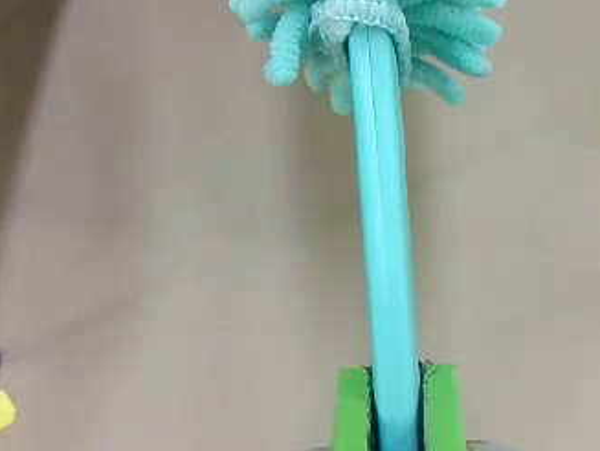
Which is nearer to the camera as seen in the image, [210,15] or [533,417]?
[533,417]

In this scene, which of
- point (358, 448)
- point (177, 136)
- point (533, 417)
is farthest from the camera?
point (177, 136)

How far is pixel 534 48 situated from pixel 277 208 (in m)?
0.20

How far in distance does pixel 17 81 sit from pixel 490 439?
38.4 centimetres

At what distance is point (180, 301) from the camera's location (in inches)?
15.00

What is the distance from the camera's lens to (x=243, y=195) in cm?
39.7

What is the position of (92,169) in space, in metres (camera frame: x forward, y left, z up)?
(0.410, 0.132, 0.035)

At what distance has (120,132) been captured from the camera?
41.5 centimetres

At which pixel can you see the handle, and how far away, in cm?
(384, 241), 12.8 cm

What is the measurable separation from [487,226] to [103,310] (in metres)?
0.23

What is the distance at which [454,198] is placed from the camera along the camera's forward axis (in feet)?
1.27

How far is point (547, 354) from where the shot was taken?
356mm

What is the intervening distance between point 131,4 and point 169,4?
2.9cm

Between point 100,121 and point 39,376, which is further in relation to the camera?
point 100,121

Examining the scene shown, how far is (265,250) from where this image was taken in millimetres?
386

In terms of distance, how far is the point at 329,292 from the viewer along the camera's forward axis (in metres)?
0.38

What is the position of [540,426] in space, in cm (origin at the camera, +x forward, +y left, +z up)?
(34.5, -13.3, -11.3)

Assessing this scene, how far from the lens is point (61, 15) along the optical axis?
446 mm
